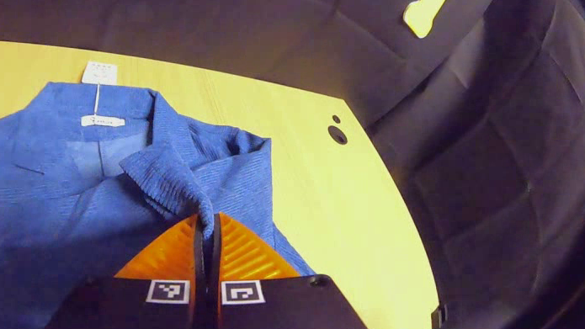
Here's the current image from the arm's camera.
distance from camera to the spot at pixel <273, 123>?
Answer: 18.4 in
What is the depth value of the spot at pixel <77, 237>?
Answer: 6.7 in
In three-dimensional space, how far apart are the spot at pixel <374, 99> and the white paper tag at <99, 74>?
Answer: 27.9 in
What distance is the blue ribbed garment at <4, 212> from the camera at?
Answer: 5.4 in
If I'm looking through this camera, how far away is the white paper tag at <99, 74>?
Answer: 11.0 in
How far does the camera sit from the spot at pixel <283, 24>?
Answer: 15.1 in
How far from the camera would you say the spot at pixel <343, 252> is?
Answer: 15.5 in
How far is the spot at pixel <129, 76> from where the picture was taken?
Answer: 12.8 in
